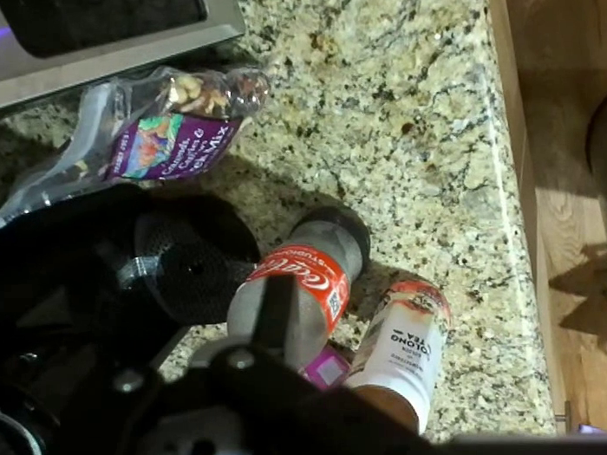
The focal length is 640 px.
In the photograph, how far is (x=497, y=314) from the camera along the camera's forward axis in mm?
556

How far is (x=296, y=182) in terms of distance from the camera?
0.570 meters

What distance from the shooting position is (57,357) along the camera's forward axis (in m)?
0.423

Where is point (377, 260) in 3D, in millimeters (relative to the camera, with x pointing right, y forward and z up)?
(68, 574, -30)

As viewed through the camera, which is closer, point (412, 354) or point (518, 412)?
point (412, 354)

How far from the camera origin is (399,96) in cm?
50.7

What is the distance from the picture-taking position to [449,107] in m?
0.497

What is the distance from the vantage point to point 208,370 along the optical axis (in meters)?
0.114

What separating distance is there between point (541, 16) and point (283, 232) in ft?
3.047

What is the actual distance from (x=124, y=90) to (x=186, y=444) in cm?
33.5

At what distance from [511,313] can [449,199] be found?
12.0 centimetres

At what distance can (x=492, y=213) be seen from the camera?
0.521 meters

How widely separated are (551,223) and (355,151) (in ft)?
3.370

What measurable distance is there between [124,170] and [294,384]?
38.4 cm

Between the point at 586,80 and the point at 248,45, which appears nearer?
the point at 248,45

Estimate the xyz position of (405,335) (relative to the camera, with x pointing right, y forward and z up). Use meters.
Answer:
(0.080, 0.489, -0.084)

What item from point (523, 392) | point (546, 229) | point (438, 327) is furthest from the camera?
point (546, 229)

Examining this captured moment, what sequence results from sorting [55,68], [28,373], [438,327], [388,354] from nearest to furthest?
[55,68] < [28,373] < [388,354] < [438,327]

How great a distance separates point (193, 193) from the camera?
610 millimetres

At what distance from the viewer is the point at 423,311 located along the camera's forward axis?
524mm

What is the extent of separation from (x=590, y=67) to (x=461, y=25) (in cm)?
93.5

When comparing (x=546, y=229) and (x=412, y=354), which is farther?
(x=546, y=229)

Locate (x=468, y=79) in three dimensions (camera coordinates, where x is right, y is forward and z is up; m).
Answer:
(0.128, 0.484, 0.115)
